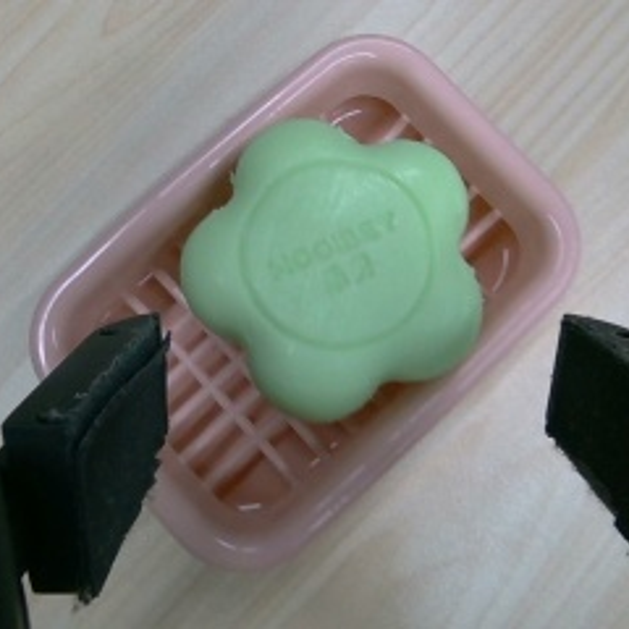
The pink slatted soap dish or the green flower-shaped soap: which one is farther away from the camera?
Answer: The pink slatted soap dish.
Give me the width of the green flower-shaped soap, please. (Unit: centimeters)
Answer: 6.1 cm.
